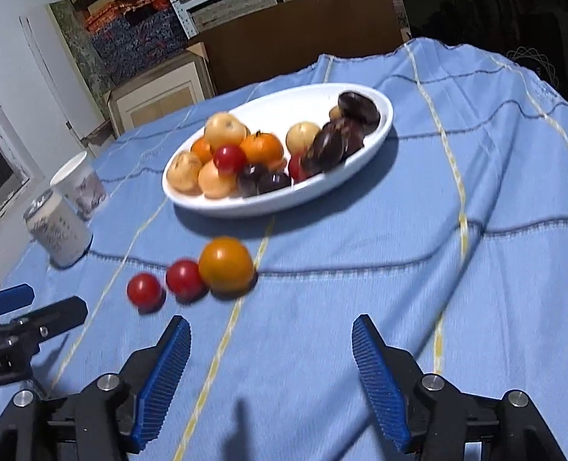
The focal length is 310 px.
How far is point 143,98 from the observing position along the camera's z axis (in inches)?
52.91

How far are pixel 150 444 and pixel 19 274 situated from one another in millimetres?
426

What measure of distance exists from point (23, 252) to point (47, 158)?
3.470 ft

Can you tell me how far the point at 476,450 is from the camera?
0.098 metres

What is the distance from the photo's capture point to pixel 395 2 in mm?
916

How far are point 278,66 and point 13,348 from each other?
133.8 centimetres

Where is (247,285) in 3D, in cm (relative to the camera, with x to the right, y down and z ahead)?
(-2.6, 4.0, 22.2)

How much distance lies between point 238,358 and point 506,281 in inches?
6.80

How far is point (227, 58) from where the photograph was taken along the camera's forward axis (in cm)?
120.8

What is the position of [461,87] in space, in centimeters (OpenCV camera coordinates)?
(24.4, -19.7, 34.6)

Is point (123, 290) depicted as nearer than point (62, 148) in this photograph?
Yes

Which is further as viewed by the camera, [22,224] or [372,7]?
[22,224]

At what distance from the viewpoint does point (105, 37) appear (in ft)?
4.152

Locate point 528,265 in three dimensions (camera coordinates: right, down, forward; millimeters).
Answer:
(155, 20, 153)

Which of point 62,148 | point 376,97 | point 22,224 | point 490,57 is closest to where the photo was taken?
point 376,97

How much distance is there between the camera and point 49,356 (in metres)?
0.228

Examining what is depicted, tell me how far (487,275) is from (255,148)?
226 mm

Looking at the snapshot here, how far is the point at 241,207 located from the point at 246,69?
1211 millimetres

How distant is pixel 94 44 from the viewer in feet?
4.249

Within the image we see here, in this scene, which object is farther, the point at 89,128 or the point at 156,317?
the point at 89,128

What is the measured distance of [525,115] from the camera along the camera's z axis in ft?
0.799

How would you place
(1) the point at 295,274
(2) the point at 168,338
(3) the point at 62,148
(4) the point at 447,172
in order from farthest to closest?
(3) the point at 62,148 > (4) the point at 447,172 > (1) the point at 295,274 > (2) the point at 168,338

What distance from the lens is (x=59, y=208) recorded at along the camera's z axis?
1.012 feet
